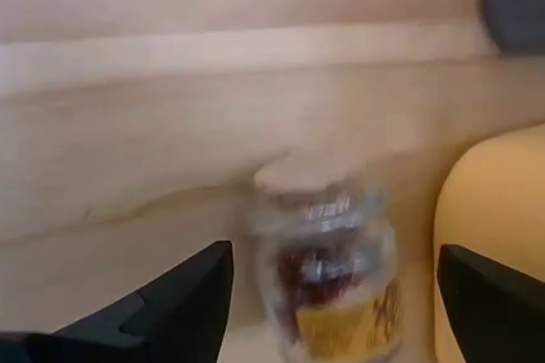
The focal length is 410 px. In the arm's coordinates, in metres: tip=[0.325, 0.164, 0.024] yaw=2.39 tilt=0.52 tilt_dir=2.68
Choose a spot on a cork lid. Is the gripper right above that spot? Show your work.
Cork lid: pixel (303, 173)
Spot straight below the gripper: (326, 263)
Offset right in the image: about -0.003 m
Offset up in the image: about 0.023 m
Image right, in the arm's axes = (cos(yaw), sin(yaw)) = (cos(2.39), sin(2.39)) = (-0.731, 0.683)
Image up, in the arm's axes = (-sin(yaw), cos(yaw)) = (-0.683, -0.731)
Move = offset right * image right + offset up * image up = -0.003 * (-0.731, 0.683) + 0.023 * (-0.683, -0.731) = (-0.014, -0.019) m
Goal = tip + move = (0.325, 0.164) + (-0.014, -0.019) = (0.311, 0.145) m
Length of the move = sqrt((-0.014)^2 + (-0.019)^2) = 0.024 m
Lined up (within 0.02 m)? 0.024 >= 0.02, so no
